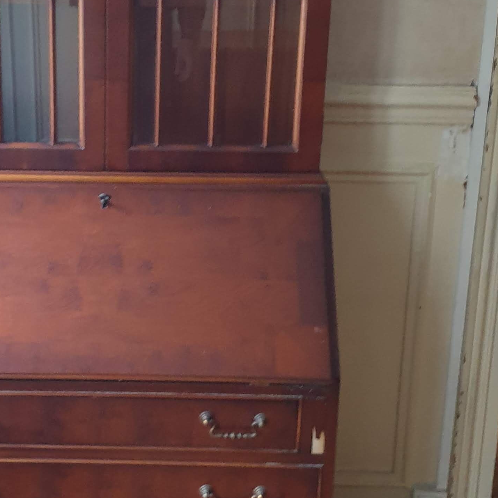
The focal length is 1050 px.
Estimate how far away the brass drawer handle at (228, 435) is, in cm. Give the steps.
Edge pixels: (199, 420), (266, 422)
True size ~ 11.1 cm
Size in the image = sqrt((266 - 199)**2 + (422 - 420)**2) = 67 px
Depth = focal length * true size / size in the image = 1050 * 11.1 / 67 = 174.0 cm
